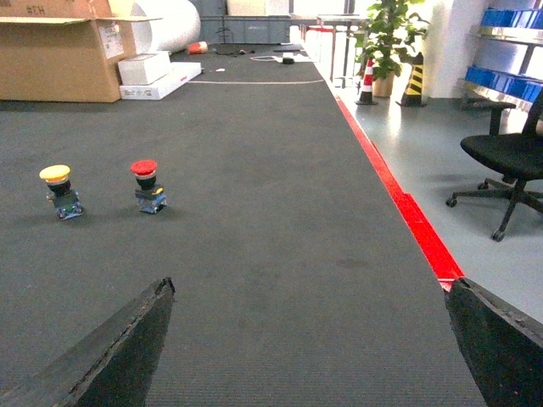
i need the depth for the spot at (204,152)
Answer:
roughly 779 millimeters
i need the depth for the spot at (244,328)
Answer:
roughly 351 millimeters
i need the depth for the spot at (109,96)
Answer:
roughly 1124 millimeters
i need the depth for the spot at (93,319)
Answer:
roughly 358 millimeters
i need the depth for the spot at (164,153)
Answer:
roughly 771 millimeters
i need the depth for the spot at (213,116)
Answer:
roughly 1019 millimeters
Please compute the straight-line distance between the spot at (244,328) and the spot at (204,152).
Answer:
roughly 516 millimeters
